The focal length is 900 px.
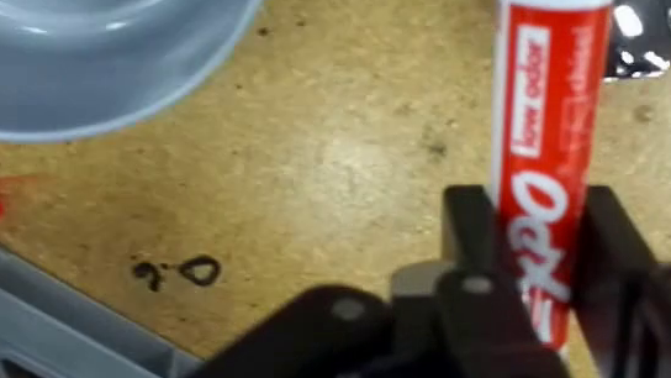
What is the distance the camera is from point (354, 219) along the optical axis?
317 mm

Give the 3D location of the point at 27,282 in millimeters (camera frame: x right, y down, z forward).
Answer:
(-102, 31, 306)

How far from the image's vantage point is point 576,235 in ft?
0.52

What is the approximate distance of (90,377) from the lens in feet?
1.00

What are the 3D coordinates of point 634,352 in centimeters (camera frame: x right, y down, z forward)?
(4.5, 2.5, 13.7)

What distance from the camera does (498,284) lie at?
0.13 metres

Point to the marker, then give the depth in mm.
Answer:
(558, 61), 139 mm

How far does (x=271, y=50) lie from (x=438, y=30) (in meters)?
0.05

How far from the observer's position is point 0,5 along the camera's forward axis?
263 mm

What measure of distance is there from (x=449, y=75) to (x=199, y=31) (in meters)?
0.09

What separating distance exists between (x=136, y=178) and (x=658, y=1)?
17.4 cm

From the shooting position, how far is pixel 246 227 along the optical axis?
1.034 ft

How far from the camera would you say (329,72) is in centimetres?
28.7

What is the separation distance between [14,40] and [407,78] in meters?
0.12

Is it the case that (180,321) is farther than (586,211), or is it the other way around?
(180,321)

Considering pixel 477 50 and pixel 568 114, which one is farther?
pixel 477 50

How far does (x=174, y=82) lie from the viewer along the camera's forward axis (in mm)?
240

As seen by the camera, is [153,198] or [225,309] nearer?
[153,198]
